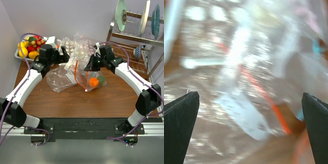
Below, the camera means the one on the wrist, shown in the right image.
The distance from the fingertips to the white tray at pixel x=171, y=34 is 20.3 centimeters.
